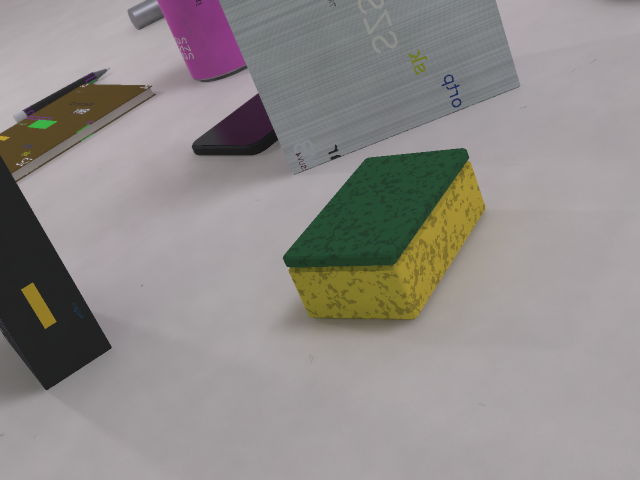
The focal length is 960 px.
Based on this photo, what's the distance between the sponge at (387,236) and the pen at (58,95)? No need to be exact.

Somewhere around 0.66m.

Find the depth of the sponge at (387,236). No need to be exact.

Around 0.41m.

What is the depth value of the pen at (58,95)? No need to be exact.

The pen at (58,95) sits about 0.98m away.

